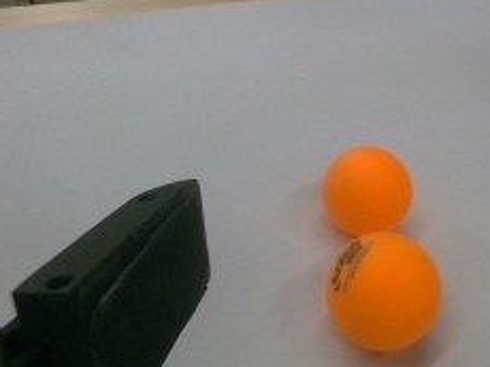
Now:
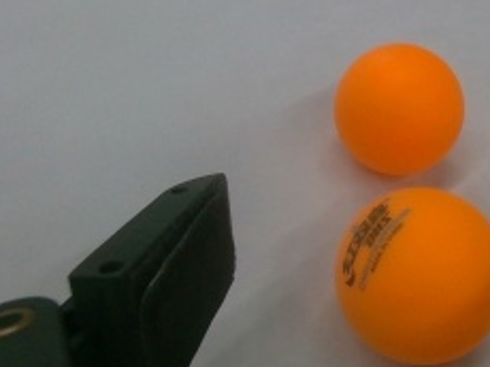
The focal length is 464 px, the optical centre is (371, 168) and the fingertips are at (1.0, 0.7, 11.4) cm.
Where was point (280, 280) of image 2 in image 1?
[282, 309]
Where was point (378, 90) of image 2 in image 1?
[352, 175]
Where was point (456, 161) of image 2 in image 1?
[412, 230]
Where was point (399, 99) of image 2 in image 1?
[367, 181]
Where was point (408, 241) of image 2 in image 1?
[374, 260]
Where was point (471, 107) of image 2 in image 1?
[419, 191]
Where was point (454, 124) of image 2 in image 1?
[406, 199]
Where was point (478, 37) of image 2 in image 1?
[427, 146]
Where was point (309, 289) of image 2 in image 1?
[306, 314]
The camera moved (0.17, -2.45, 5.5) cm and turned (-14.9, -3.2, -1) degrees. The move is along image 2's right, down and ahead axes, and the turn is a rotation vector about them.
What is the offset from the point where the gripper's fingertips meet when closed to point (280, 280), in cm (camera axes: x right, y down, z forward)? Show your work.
Same point in image 1: (282, 309)
Lens distortion: small
With the camera's turn undone = (282, 309) rotated by (14.9, 3.2, 1) degrees = (311, 182)
Disparity in y = 182 - 280 = -98 px
Pixels from centre = 182 - 168 = 14 px
Depth = (focal length * move down - pixels from centre * move ahead) / disparity = (464 * (-2.45) - 14 * 5.5) / (-98) = (-1136.8 - 77) / (-98) = -1213.8 / (-98) = 12.4 cm
Right of the camera = (x - centre x) * depth / focal length = (280 - 371) * 12.4 / 464 = -2.4 cm
Down from the camera = (y - centre y) * depth / focal length = (280 - 168) * 12.4 / 464 = 3.0 cm
From the fingertips = (right, down, depth) - fingertips = (-2.4, 3.0, 12.4) - (1.0, 0.7, 11.4) = (-3.4, 2.3, 1.0) cm
Between the fingers? no
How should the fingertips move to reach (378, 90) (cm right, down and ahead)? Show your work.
Same point in image 1: (352, 175)
Lens distortion: small
With the camera's turn undone = (352, 175) rotated by (14.9, 3.2, 1) degrees = (379, 52)
Disparity in y = 52 - 90 = -38 px
Pixels from centre = 52 - 168 = -116 px
Depth = (focal length * move down - pixels from centre * move ahead) / disparity = (464 * (-2.45) - (-116) * 5.5) / (-38) = (-1136.8 - (-638)) / (-38) = -498.8 / (-38) = 13.1 cm
Right of the camera = (x - centre x) * depth / focal length = (378 - 371) * 13.1 / 464 = 0.2 cm
Down from the camera = (y - centre y) * depth / focal length = (90 - 168) * 13.1 / 464 = -2.2 cm
From the fingertips = (right, down, depth) - fingertips = (0.2, -2.2, 13.1) - (1.0, 0.7, 11.4) = (-0.8, -2.9, 1.7) cm
Between the fingers? no
